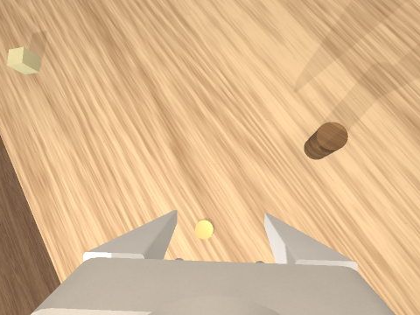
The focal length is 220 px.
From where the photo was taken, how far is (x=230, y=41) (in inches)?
11.66

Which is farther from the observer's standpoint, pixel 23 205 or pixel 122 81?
pixel 23 205

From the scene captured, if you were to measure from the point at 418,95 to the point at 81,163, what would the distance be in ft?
1.389

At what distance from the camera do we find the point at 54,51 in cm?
35.2

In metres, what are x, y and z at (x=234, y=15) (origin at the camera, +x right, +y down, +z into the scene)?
(0.033, -0.194, 0.302)

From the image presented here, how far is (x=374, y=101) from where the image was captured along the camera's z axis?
0.248m

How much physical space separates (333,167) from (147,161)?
0.737ft

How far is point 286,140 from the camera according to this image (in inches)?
10.24

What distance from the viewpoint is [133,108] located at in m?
0.308

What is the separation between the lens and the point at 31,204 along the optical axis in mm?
314

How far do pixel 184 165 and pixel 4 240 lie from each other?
0.598 meters

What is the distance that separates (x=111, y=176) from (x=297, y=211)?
0.774 ft

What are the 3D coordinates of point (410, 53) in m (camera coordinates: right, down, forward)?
(0.232, -0.121, 0.248)

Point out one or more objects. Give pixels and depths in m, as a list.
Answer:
- block [24,60]: 0.330 m
- coin [204,229]: 0.260 m
- cylinder [326,140]: 0.199 m

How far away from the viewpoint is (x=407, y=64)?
0.247 metres

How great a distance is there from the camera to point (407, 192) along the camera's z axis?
0.226 metres
